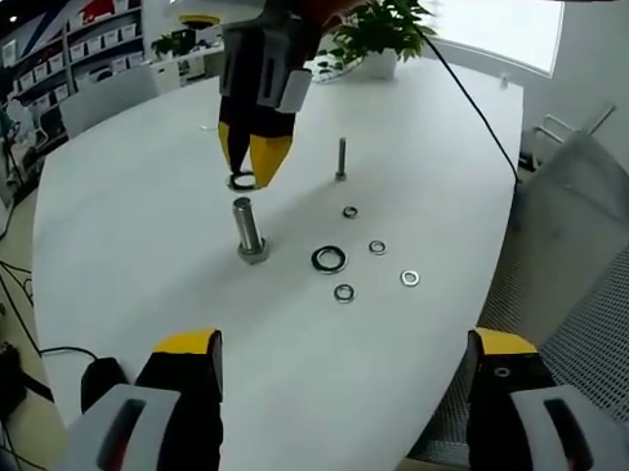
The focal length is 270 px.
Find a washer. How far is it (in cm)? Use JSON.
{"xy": [320, 251], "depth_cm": 27.7}
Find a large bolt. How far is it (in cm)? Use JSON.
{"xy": [251, 245], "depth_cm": 25.1}
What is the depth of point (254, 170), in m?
0.198
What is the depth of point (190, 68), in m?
2.316
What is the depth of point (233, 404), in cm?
15.5
